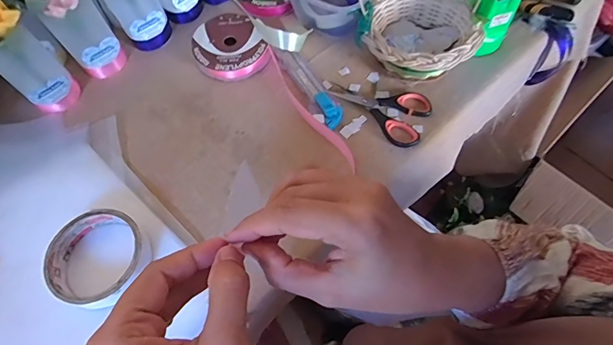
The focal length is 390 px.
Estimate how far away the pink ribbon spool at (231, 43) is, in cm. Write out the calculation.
Edges: (191, 49), (270, 49)
Physical size parallel to the image plane ≈ 9.7 cm
Size in the image = 270 − 191 = 79 px
Distance from the camera = focal length × physical size ÷ size in the image = 390 × 9.7 ÷ 79 = 47.9 cm
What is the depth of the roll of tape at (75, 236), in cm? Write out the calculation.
Edges: (44, 258), (152, 258)
Physical size parallel to the image plane ≈ 9.9 cm
Size in the image = 152 − 44 = 108 px
Distance from the camera = focal length × physical size ÷ size in the image = 390 × 9.9 ÷ 108 = 35.8 cm
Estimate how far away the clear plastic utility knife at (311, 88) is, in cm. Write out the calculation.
Edges: (271, 46), (335, 129)
Physical size parallel to the image plane ≈ 12.3 cm
Size in the image = √((335 − 271)² + (129 − 46)²) = 105 px
Distance from the camera = focal length × physical size ÷ size in the image = 390 × 12.3 ÷ 105 = 45.7 cm
